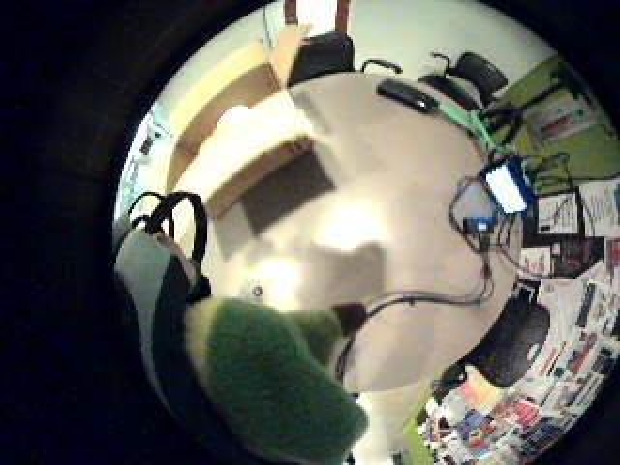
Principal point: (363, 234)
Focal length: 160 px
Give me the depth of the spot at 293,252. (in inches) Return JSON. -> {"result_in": 10.8}
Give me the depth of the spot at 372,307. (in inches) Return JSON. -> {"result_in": 10.4}
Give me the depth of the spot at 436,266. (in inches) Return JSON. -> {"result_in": 10.9}
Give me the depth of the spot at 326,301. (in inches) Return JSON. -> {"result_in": 10.4}
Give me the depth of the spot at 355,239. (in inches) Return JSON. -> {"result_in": 10.9}
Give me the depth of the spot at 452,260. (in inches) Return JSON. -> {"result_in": 11.0}
